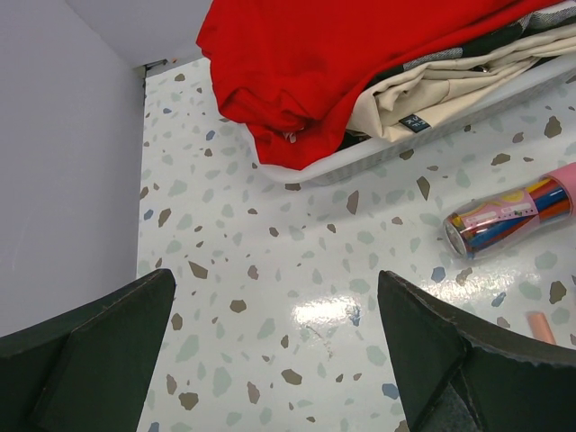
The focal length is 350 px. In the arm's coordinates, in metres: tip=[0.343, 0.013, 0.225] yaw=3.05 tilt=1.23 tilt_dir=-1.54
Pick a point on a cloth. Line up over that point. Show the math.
Cloth: at (292, 65)
Spot straight below the gripper: (351, 320)
Error right in the image ≈ -0.021 m
Error up in the image ≈ 0.212 m
Image right, in the arm's axes = (cos(yaw), sin(yaw)) = (cos(3.05), sin(3.05)) = (-0.996, 0.091)
Image up, in the arm's axes = (-sin(yaw), cos(yaw)) = (-0.091, -0.996)
Move = error right × image right + error up × image up = -0.021 × (-0.996, 0.091) + 0.212 × (-0.091, -0.996) = (0.002, -0.213) m
New position = tip + move = (0.343, 0.013) + (0.002, -0.213) = (0.345, -0.200) m
Distance to move = √(0.002² + (-0.213)²) = 0.213 m
Lined up to begin with (within 0.02 m)? 0.213 ≥ 0.02, so no
